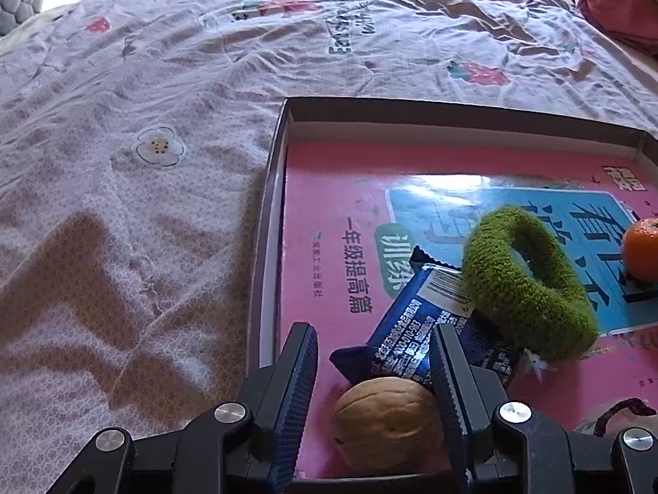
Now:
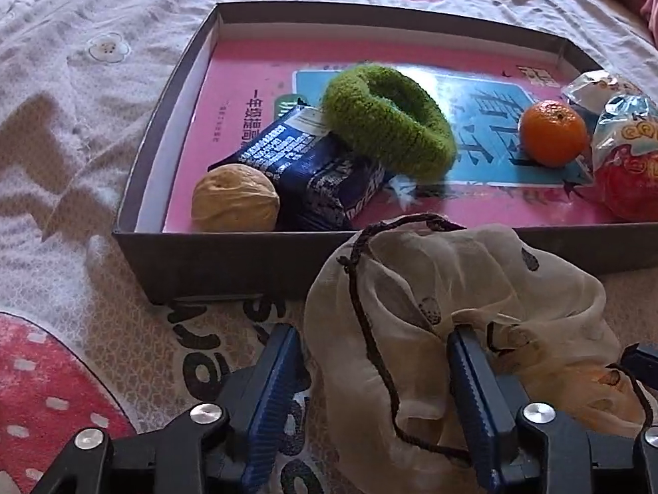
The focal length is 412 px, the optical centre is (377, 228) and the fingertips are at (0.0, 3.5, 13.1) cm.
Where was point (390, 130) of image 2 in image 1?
[543, 316]
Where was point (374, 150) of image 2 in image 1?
[529, 339]
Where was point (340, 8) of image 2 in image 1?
[424, 107]
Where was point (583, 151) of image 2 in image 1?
out of view
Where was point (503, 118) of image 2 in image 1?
[606, 242]
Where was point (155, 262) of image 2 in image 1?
out of view
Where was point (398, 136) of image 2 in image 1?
[552, 322]
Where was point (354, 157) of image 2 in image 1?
[508, 348]
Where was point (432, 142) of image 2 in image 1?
[579, 321]
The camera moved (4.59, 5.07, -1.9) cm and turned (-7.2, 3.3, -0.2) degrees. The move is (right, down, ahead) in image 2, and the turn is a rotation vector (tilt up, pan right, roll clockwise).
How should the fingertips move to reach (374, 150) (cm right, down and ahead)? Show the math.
Same point in image 1: (529, 339)
Lens distortion: too large to triangulate
Depth ≈ 14.6 cm
Right of the camera = (x − centre x) × depth ÷ focal length = (374 − 377) × 14.6 ÷ 412 = -0.1 cm
Down from the camera = (y − centre y) × depth ÷ focal length = (150 − 228) × 14.6 ÷ 412 = -2.8 cm
From the fingertips = (right, down, depth) − fingertips = (-0.1, -2.8, 14.6) − (0.0, 3.5, 13.1) = (-0.1, -6.3, 1.5) cm
Would the fingertips close on that exact spot? no
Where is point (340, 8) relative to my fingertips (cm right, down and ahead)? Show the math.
Same point in image 1: (424, 107)
Lens distortion: too large to triangulate
Depth ≈ 27.8 cm
Right of the camera ≈ -2.8 cm
Down from the camera ≈ -16.6 cm
From the fingertips = (right, down, depth) − fingertips = (-2.8, -16.6, 27.8) − (0.0, 3.5, 13.1) = (-2.8, -20.1, 14.7) cm
Would the fingertips close on that exact spot? no
